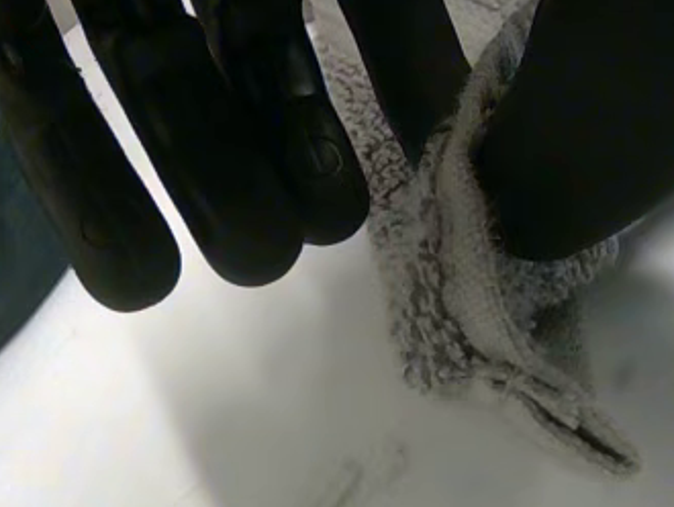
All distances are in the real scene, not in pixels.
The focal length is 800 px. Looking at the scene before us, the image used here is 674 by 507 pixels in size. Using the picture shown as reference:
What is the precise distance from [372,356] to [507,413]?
37 millimetres

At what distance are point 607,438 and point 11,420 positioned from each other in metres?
0.17

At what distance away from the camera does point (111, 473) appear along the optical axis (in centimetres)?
18.2

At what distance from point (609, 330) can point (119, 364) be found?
0.432 ft

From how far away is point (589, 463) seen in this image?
118mm

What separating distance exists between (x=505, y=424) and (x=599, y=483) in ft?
0.06

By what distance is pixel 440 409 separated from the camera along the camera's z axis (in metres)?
0.14

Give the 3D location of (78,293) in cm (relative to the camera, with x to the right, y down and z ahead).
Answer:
(-8.2, 1.3, 25.5)

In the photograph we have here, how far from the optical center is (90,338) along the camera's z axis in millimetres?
231

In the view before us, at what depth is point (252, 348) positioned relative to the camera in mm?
185

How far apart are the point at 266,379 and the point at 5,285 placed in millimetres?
137

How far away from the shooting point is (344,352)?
0.17 metres

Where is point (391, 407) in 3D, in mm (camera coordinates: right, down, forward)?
(10, 29, 148)

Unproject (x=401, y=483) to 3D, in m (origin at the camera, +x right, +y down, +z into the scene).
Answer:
(0.011, 0.039, 0.135)

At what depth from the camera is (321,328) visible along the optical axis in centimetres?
17.6

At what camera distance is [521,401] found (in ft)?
0.41

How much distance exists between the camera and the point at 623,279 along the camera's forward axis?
13.7cm
